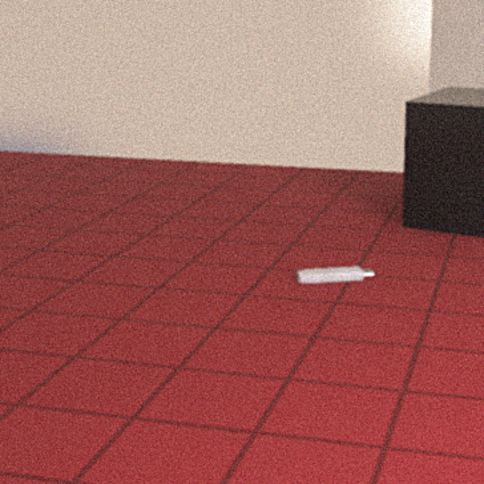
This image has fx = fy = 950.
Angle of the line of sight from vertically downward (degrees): 74
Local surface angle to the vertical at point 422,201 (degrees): 0
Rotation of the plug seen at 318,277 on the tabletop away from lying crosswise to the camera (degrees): 7
